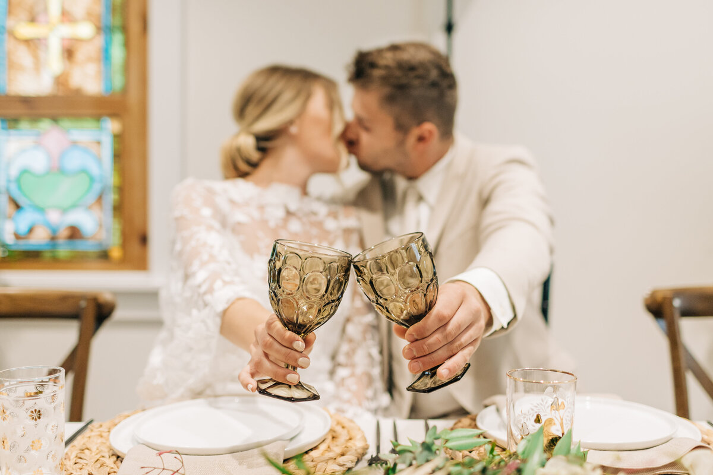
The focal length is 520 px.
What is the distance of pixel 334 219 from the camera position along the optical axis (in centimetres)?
139

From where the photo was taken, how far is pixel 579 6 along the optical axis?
1860 mm

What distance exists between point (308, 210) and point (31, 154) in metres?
1.50

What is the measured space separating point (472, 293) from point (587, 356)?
4.57 ft

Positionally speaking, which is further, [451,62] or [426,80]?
[451,62]

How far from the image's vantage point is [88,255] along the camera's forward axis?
2.22 metres

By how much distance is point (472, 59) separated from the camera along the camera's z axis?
2066 mm

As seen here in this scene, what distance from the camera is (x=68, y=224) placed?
2203mm

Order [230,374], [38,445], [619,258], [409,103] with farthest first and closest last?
[619,258] → [409,103] → [230,374] → [38,445]

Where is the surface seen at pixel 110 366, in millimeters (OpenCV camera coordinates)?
(-988, 517, 2102)

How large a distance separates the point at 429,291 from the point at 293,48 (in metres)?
1.70

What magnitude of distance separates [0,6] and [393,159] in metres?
1.93

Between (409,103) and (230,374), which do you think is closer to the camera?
(230,374)

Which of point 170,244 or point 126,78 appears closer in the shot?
point 170,244

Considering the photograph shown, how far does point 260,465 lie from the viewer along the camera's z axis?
549 millimetres

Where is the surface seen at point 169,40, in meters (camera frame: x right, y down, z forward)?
(-0.73, -0.77, 2.03)

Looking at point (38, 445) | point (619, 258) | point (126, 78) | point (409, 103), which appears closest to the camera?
point (38, 445)

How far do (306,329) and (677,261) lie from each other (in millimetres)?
1596

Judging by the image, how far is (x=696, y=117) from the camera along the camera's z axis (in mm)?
1646

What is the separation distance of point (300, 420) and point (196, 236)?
1.85 ft

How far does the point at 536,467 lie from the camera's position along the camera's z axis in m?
0.38

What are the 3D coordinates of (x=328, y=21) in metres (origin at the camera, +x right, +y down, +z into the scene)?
(-0.11, -0.84, 2.03)

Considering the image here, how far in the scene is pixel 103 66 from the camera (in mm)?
2174
